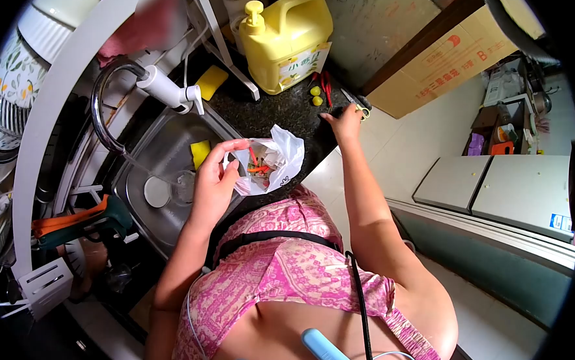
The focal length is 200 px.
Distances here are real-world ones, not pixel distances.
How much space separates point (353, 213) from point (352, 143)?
157mm

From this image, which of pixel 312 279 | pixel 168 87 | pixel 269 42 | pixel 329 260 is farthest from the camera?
pixel 168 87

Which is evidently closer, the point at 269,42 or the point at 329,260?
the point at 329,260

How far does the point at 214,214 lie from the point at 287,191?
1.010 feet

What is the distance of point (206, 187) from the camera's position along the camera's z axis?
26.5 centimetres

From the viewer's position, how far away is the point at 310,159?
561 millimetres

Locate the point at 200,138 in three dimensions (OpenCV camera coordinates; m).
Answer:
(-0.329, -0.162, 0.707)

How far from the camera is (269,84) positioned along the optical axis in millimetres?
466

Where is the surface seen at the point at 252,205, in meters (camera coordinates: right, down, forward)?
(-0.095, 0.071, 0.546)

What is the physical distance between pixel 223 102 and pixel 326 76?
1.024ft

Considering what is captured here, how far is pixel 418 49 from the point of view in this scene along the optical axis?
0.256 metres

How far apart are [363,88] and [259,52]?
0.330m

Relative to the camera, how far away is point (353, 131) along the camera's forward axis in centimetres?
45.3

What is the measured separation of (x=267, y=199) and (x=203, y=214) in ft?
0.961

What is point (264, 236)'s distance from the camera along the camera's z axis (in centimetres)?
35.5

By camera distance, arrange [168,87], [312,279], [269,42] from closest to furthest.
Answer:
1. [312,279]
2. [269,42]
3. [168,87]

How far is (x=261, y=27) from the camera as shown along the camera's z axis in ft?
0.913

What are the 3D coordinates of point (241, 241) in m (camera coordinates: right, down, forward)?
(-0.084, 0.112, 0.349)

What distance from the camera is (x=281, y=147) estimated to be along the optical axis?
40.7 centimetres

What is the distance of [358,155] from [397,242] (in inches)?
8.41

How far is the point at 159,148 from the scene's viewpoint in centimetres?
60.3
